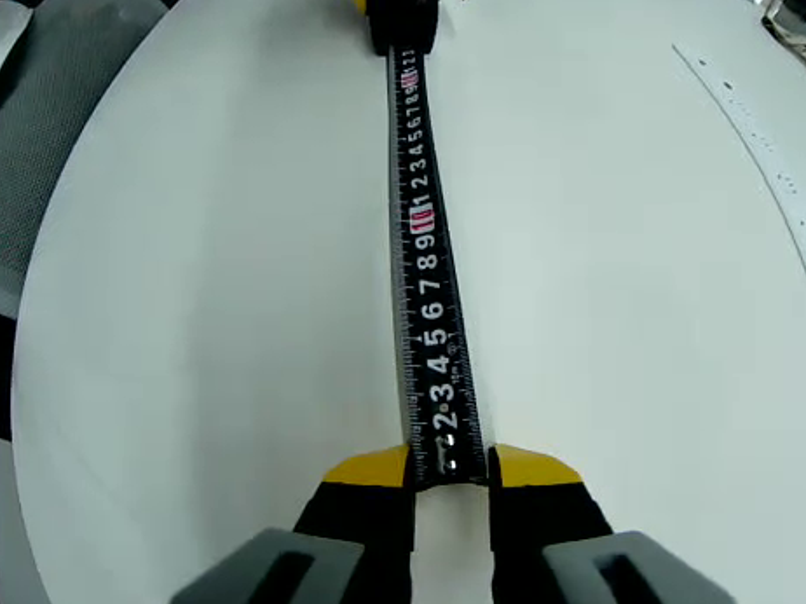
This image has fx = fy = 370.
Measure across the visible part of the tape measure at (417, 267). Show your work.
Real size ~ 2.4 cm
Opposite edges: (393, 271), (452, 263)
Size in pixels = sqrt((452 - 393)**2 + (271 - 263)**2) = 60 px
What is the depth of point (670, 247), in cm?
16.9
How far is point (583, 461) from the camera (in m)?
0.128
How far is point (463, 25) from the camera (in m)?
0.236
